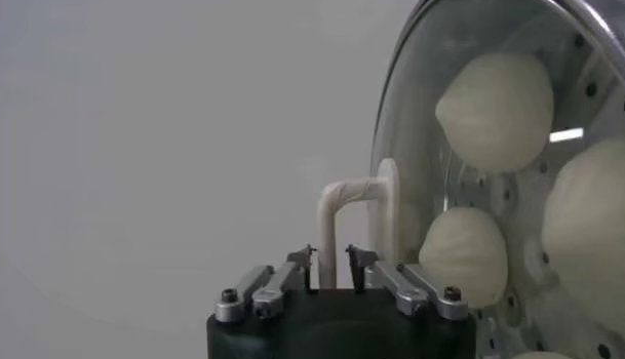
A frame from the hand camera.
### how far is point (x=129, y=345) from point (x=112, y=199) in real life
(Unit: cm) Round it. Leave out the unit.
21

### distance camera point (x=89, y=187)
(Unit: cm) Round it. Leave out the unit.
49

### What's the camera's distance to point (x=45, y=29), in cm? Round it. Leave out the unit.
51

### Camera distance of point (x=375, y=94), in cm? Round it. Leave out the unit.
51

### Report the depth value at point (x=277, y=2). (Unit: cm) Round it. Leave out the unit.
52

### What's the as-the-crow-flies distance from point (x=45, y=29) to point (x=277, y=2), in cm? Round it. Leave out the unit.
36

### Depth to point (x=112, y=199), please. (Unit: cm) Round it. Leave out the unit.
49

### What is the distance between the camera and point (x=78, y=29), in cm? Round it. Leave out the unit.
52

